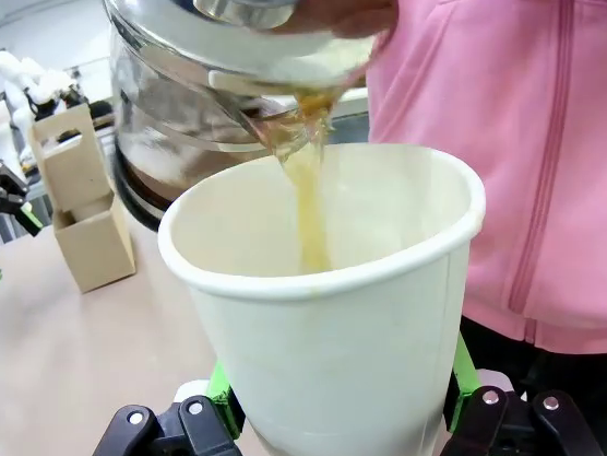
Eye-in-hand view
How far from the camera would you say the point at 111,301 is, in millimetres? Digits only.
442
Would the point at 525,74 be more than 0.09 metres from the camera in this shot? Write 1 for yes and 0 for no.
1
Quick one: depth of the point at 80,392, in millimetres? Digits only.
311
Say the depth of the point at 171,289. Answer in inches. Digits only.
18
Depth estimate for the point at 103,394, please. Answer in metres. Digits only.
0.31
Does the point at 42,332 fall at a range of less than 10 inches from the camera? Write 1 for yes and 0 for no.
0
